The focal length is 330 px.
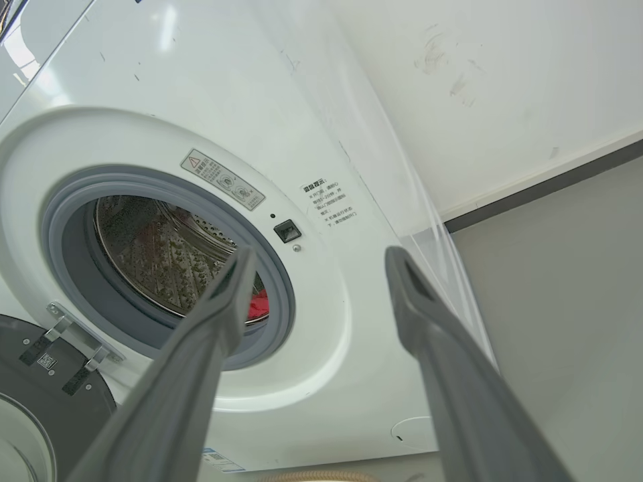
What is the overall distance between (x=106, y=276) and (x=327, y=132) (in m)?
0.458

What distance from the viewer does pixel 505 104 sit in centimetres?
77.4

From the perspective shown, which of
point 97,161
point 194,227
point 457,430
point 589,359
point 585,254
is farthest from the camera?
point 194,227

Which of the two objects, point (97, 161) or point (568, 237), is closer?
point (97, 161)

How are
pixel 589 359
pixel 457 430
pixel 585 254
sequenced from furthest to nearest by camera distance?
1. pixel 585 254
2. pixel 589 359
3. pixel 457 430

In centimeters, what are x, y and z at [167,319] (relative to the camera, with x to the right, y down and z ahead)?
(-27.1, 13.8, 57.3)

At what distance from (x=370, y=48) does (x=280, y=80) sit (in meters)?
0.628

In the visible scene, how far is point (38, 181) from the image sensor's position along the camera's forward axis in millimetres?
354

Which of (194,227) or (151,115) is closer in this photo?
(151,115)

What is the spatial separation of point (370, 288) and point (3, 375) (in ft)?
1.655

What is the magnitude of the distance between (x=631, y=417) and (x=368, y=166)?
509mm

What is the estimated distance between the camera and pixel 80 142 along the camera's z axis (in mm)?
316

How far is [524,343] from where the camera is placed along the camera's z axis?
2.022 ft

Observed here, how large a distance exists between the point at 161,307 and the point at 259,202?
14.80 inches

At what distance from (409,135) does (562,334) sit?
55.1cm

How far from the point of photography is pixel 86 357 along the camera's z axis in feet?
1.658

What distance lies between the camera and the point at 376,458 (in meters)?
0.593

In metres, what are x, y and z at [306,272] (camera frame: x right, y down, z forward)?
(-0.018, 0.035, 0.372)

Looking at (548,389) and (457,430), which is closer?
(457,430)

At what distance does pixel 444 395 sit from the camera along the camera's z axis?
69 mm

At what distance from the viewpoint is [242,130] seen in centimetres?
26.8

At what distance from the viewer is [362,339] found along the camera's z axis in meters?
0.395

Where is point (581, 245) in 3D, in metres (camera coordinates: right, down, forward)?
(0.556, 0.009, 0.702)
